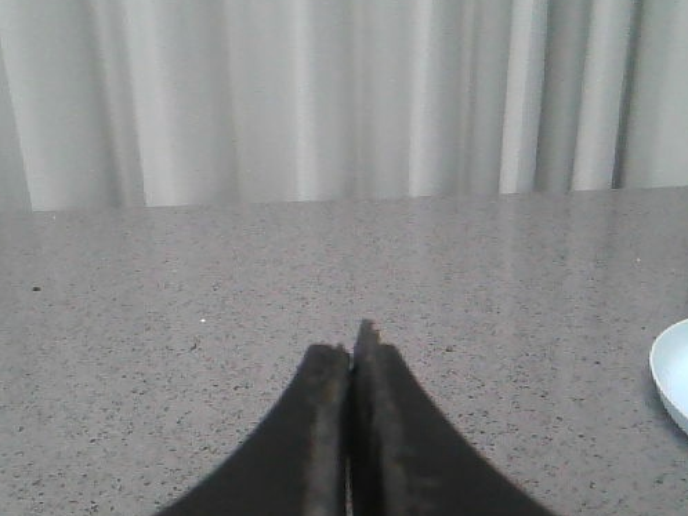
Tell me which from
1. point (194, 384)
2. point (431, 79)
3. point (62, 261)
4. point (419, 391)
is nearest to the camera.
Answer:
point (419, 391)

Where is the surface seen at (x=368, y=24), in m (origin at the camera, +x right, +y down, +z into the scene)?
(0.026, -0.254, 0.728)

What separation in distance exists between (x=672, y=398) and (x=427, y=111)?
1.456ft

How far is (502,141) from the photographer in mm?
777

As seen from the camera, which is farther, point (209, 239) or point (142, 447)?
point (209, 239)

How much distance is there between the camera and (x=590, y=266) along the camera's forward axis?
0.597 metres

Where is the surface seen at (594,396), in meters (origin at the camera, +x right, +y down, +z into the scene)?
(0.155, 0.086, 0.422)

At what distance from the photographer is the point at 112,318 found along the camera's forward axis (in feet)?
1.767

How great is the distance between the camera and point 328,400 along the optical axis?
0.097 meters

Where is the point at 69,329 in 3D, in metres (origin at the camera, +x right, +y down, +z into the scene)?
(-0.209, 0.054, 0.524)

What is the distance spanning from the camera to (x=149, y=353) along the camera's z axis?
48.7cm

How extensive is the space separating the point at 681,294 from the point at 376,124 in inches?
14.68

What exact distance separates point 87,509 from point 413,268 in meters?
0.340

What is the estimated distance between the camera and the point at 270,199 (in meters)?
0.798

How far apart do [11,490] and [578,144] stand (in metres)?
0.663

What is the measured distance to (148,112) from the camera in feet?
2.430

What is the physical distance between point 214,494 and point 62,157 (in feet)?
2.504

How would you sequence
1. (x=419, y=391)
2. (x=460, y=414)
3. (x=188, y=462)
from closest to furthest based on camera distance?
(x=419, y=391), (x=188, y=462), (x=460, y=414)

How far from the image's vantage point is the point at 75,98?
741mm

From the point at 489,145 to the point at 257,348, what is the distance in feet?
1.385

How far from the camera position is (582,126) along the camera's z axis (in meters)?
0.772

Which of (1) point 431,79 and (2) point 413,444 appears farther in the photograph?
(1) point 431,79
